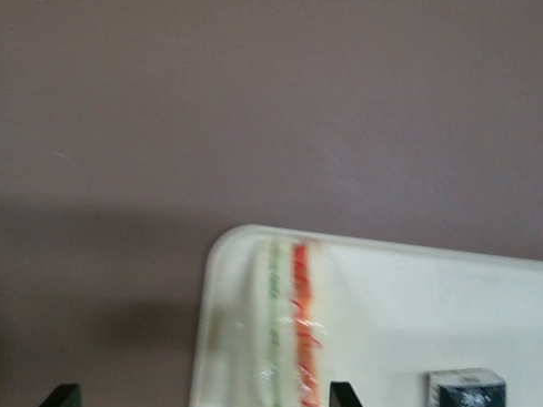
Determine the distance from the table @ <241, 78> to pixel <324, 404>. 0.27 meters
I'd like the distance from the camera to the table @ <241, 78>. 0.34 meters
Estimate how far pixel <458, 105> lies from the tray @ <529, 312> in the physical scene. 0.18 meters
